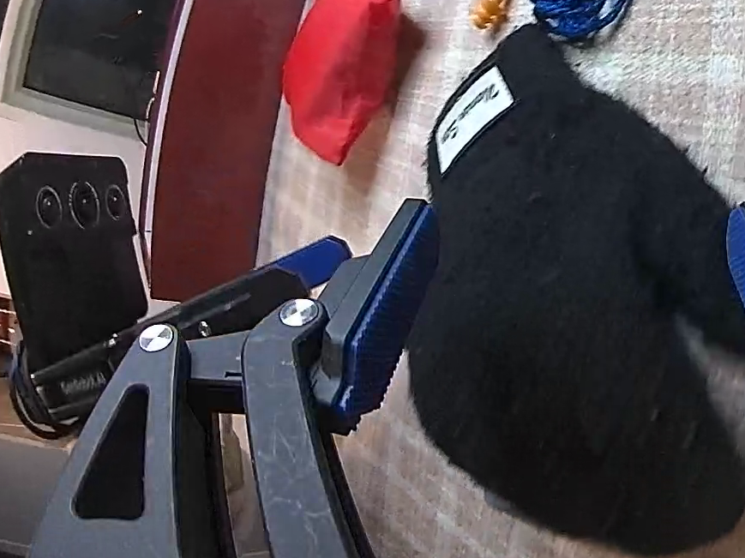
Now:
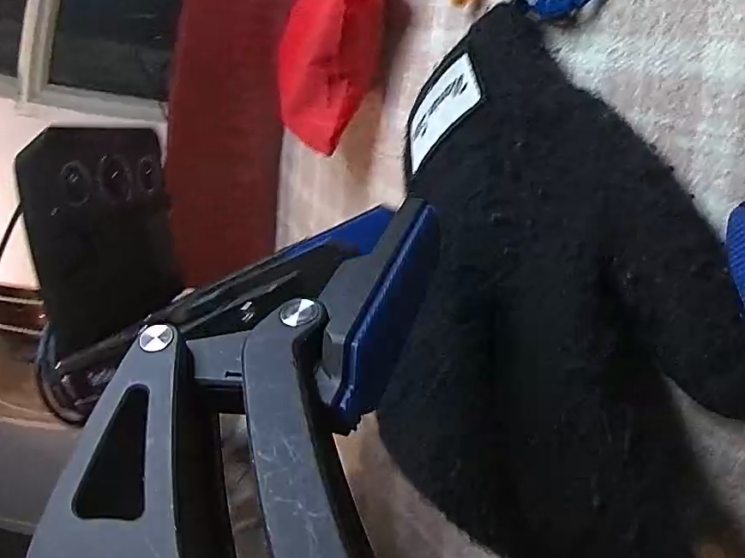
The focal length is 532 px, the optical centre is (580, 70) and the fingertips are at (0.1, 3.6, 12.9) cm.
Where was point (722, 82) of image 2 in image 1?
[724, 87]
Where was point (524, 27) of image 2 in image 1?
[548, 45]
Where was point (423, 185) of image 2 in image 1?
[454, 181]
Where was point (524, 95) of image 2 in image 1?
[553, 100]
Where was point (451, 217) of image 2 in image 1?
[479, 210]
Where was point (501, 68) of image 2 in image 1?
[530, 78]
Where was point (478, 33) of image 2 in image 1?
[506, 49]
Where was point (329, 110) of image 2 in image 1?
[342, 121]
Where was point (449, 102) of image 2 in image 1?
[481, 107]
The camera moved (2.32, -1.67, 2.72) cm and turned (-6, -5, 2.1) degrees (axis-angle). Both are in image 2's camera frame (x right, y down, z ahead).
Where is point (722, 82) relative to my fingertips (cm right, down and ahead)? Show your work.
Same point in image 1: (724, 87)
Lens distortion: small
Corrected for the turn = (724, 87) rotated by (6, 5, -2.1) degrees = (775, 25)
Parallax in y = 25 - 82 = -57 px
Pixels from centre = 25 - 70 = -45 px
Depth = (focal length * move down - pixels from centre * move ahead) / parallax = (532 * (-1.67) - (-45) * 2.72) / (-57) = (-888.44 - (-122.4)) / (-57) = -766.04 / (-57) = 13.4 cm
Right of the camera = (x - centre x) * depth / focal length = (722 - 580) * 13.4 / 532 = 3.6 cm
Down from the camera = (y - centre y) * depth / focal length = (82 - 70) * 13.4 / 532 = 0.3 cm
Offset = (right, down, depth) - fingertips = (3.6, 0.3, 13.4) - (0.1, 3.6, 12.9) = (3.5, -3.3, 0.5) cm
Between the fingers? no
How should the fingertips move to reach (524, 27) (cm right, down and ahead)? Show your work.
Same point in image 1: (548, 45)
Lens distortion: small
Corrected for the turn = (548, 45) rotated by (6, 5, -2.1) degrees = (592, -11)
Parallax in x = 592 - 524 = 68 px
Pixels from centre = 592 - 580 = 12 px
Depth = (focal length * move right - pixels from centre * move ahead) / parallax = (532 * 2.32 - 12 * 2.72) / 68 = (1234.24 - 32.64) / 68 = 1201.6 / 68 = 17.7 cm
Right of the camera = (x - centre x) * depth / focal length = (524 - 580) * 17.7 / 532 = -1.9 cm
Down from the camera = (y - centre y) * depth / focal length = (27 - 70) * 17.7 / 532 = -1.4 cm
Offset = (right, down, depth) - fingertips = (-1.9, -1.4, 17.7) - (0.1, 3.6, 12.9) = (-2.0, -5.0, 4.8) cm
Between the fingers? no
